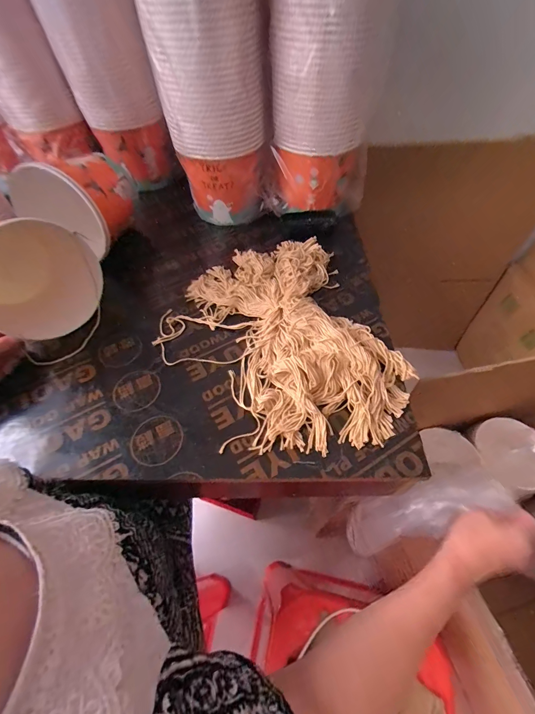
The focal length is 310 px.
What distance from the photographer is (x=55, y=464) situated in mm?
366

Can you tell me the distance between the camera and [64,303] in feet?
1.789

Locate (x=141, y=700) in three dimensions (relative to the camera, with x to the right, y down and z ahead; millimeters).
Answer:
(-73, 198, 177)

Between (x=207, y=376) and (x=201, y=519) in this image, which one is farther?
(x=201, y=519)

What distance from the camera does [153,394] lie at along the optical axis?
0.418m

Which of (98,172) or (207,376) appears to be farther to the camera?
(98,172)

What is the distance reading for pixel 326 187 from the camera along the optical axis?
589 millimetres

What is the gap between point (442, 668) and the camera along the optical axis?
0.500 metres

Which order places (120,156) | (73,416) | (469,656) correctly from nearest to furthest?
(73,416) < (469,656) < (120,156)

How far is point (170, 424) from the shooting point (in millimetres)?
391

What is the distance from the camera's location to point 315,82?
17.69 inches

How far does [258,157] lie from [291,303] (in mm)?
306

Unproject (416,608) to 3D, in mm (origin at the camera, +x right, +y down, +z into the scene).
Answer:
(158, 267, 325)

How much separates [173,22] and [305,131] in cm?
22.3

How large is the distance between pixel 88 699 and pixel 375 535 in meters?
0.412

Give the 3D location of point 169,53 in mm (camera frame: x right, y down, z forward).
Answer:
(-139, -431, 435)

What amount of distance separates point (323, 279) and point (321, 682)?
499mm

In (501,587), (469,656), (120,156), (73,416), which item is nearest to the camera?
(73,416)

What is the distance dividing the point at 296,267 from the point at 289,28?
0.311 metres

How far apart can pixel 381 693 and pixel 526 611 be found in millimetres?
912

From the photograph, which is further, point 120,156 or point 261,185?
point 120,156

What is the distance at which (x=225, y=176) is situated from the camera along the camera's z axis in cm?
57.0

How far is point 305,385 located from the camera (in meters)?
0.382
